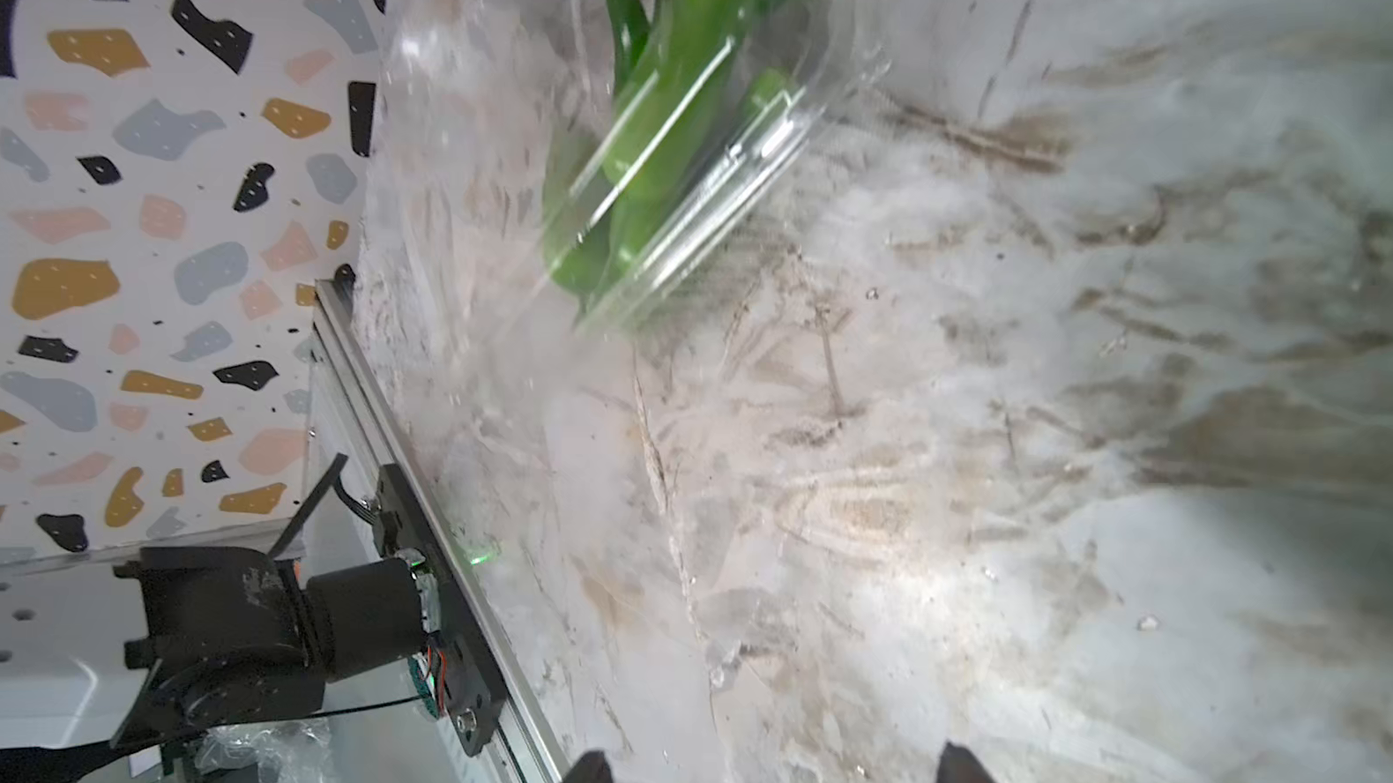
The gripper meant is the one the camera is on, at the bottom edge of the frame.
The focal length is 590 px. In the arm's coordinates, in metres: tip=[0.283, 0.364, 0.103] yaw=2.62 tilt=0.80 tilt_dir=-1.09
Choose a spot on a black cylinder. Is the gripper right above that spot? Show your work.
Black cylinder: pixel (367, 607)
Spot straight below the gripper: (983, 632)
Gap right in the picture ≈ -0.363 m
Gap up in the picture ≈ -0.065 m, after correcting for the viewing angle (in raw pixels, the point is above the landing spot)
Picture right, in the arm's axes = (cos(yaw), sin(yaw)) = (cos(2.62), sin(2.62)) = (-0.867, 0.498)
Picture up, in the arm's axes = (-sin(yaw), cos(yaw)) = (-0.498, -0.867)
Move = gap right × picture right + gap up × picture up = -0.363 × (-0.867, 0.498) + (-0.065) × (-0.498, -0.867) = (0.347, -0.124) m
Target = tip + move = (0.283, 0.364) + (0.347, -0.124) = (0.630, 0.240) m
Distance to move = √(0.347² + (-0.124)²) = 0.368 m
Lined up (within 0.02 m)? 0.368 ≥ 0.02, so no
